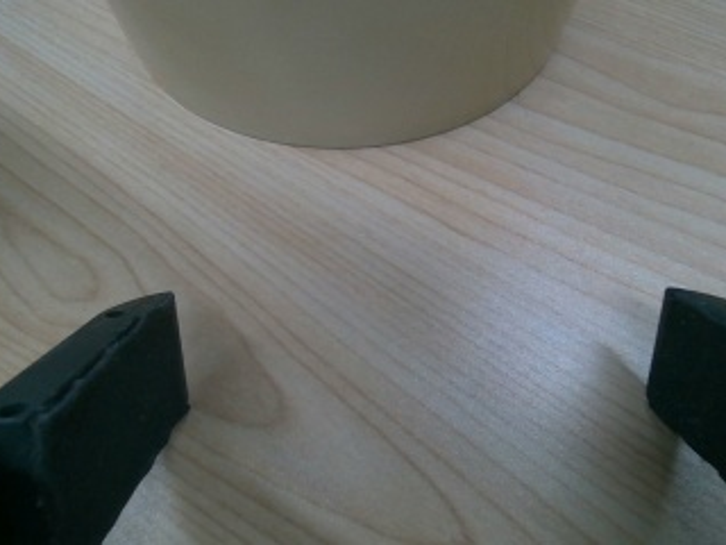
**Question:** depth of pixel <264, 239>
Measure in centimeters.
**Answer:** 11.4 centimeters

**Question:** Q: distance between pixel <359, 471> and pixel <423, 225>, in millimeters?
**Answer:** 55 millimeters

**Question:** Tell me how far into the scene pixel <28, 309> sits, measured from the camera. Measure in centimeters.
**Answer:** 10.6 centimeters

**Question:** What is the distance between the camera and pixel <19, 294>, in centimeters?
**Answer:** 10.8 centimeters

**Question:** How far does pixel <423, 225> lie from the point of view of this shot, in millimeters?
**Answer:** 115 millimeters

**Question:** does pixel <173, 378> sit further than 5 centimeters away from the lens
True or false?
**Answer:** True

